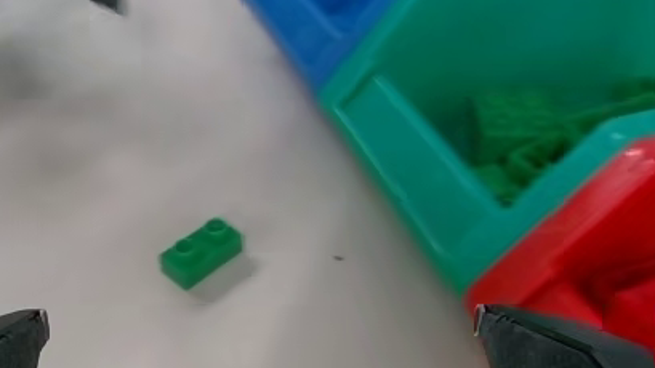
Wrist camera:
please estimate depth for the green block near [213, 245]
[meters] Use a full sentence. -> Measured from the camera, the green block near [213, 245] is 0.247m away.
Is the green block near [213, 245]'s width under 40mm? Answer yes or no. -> yes
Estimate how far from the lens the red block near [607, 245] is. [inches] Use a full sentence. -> The red block near [607, 245] has a depth from the camera of 6.7in.
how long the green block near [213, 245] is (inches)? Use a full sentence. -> Tip to tip, the green block near [213, 245] measures about 1.3in.
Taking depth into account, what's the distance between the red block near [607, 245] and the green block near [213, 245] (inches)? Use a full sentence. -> The actual distance between the red block near [607, 245] and the green block near [213, 245] is close to 5.3in.
